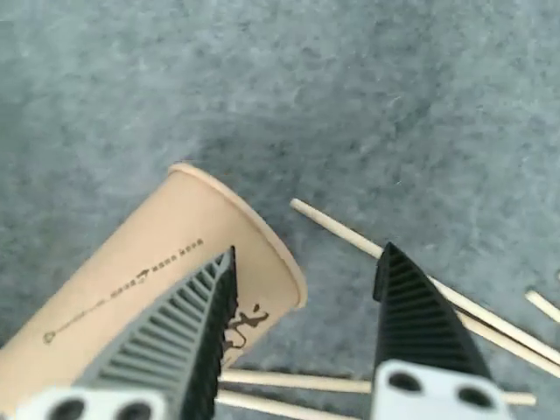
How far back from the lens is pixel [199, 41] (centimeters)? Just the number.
18.7
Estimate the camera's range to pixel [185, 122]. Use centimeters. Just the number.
18.9
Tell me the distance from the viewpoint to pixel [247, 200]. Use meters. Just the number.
0.194
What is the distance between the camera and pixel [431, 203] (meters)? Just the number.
0.203
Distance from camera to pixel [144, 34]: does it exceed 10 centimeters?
yes
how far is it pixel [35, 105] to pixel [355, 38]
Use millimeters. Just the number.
154
